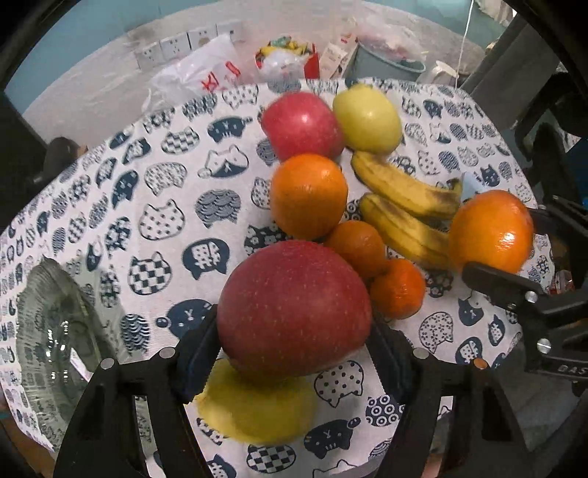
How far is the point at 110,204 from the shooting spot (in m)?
0.170

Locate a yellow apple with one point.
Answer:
[254,405]

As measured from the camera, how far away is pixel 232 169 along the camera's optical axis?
0.200 metres

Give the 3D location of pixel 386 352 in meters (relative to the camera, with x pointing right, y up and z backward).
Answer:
(0.037, -0.041, -0.077)

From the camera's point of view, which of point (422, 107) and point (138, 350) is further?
point (422, 107)

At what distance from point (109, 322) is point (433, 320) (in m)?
0.304

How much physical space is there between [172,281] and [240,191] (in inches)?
3.85

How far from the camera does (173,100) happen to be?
18.26 inches

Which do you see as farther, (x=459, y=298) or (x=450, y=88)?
(x=450, y=88)

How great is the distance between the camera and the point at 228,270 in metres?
0.173

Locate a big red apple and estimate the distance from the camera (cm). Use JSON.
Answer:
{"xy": [294, 309], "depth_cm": 7.5}

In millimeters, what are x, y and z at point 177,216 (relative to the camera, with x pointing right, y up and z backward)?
(-99, 27, -175)

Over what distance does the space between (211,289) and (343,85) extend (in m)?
0.279

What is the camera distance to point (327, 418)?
0.466ft

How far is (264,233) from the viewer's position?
18.9cm

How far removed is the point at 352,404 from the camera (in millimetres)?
148

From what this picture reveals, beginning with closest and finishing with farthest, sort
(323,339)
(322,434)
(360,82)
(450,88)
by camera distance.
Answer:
1. (323,339)
2. (322,434)
3. (360,82)
4. (450,88)

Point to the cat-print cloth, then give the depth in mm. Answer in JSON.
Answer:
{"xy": [165, 221], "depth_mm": 170}

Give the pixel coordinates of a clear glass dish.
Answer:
(55,331)

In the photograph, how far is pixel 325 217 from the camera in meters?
0.153

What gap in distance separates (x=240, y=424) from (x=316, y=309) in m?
0.069
